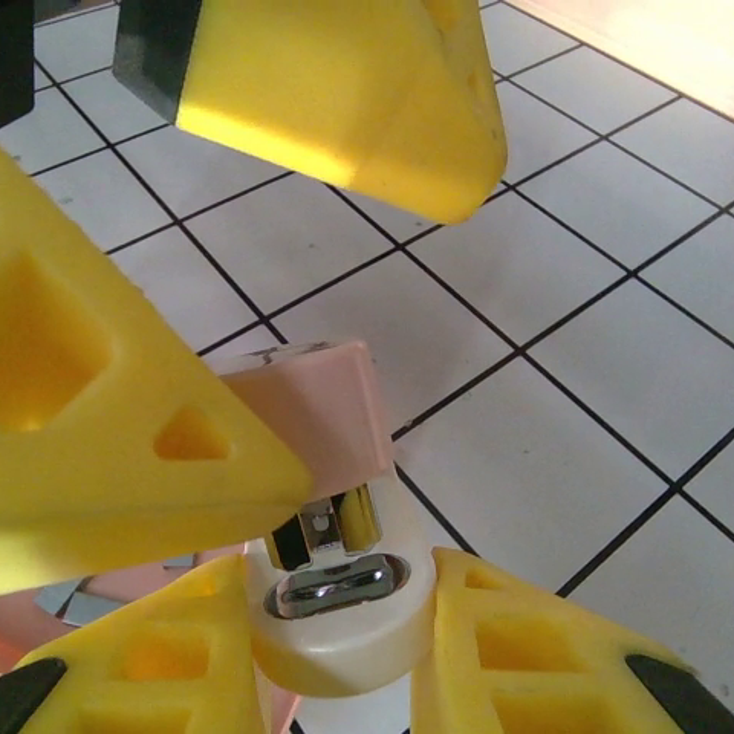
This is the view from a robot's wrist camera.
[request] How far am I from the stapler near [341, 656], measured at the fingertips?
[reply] 30 millimeters
